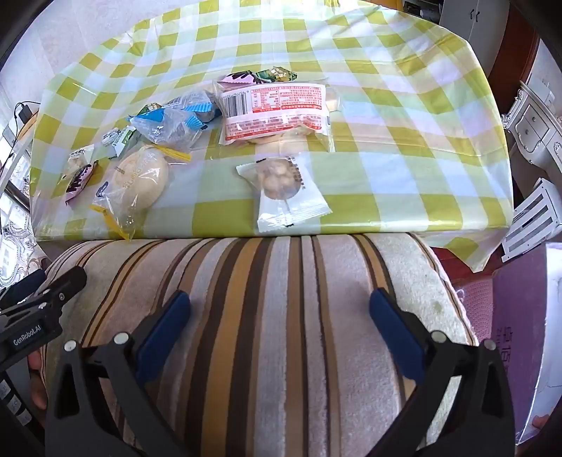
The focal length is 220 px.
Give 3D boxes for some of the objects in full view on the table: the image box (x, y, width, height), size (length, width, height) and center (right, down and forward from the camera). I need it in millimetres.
1. white snack packet: [236, 155, 96, 77], [80, 61, 21], [-1, -40, 188] mm

